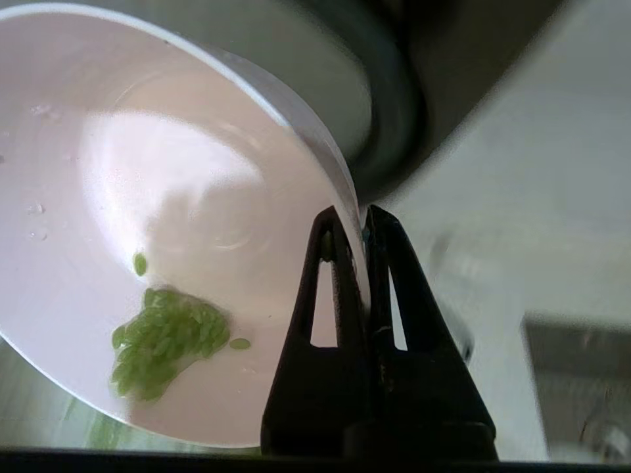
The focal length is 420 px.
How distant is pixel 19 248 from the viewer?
16.5 centimetres

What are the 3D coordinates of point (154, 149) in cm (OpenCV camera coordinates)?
(-6.4, -3.5, 16.8)

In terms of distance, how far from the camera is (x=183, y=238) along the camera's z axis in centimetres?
18.6

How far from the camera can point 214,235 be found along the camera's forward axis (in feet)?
0.596

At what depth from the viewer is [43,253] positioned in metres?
0.171

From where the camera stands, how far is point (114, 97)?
0.513 ft

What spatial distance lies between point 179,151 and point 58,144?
0.045m

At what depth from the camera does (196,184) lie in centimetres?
17.3

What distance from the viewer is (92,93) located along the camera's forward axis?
5.96 inches

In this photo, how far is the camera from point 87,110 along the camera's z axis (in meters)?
0.158

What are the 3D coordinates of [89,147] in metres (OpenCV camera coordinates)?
(-0.090, -0.035, 0.168)

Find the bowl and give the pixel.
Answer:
(58, 171)
